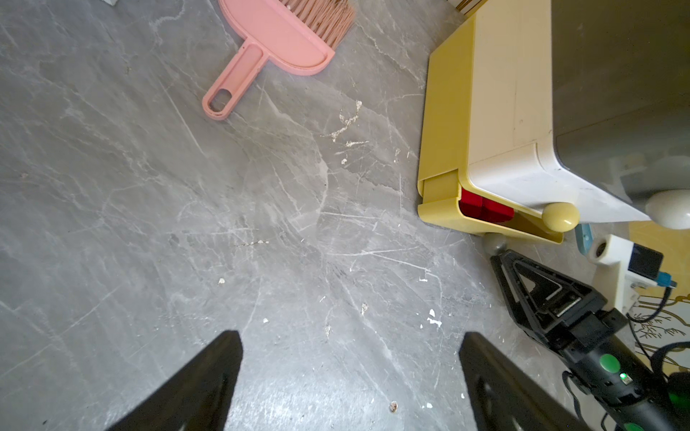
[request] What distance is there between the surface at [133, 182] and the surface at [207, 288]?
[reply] about 9.5 centimeters
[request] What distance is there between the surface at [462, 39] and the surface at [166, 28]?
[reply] about 30.2 centimeters
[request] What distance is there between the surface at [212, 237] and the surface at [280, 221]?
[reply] about 5.8 centimeters
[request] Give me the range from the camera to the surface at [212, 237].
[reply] about 20.2 centimeters
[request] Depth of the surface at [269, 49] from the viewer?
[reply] about 23.5 centimeters
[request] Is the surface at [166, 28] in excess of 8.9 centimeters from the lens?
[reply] yes
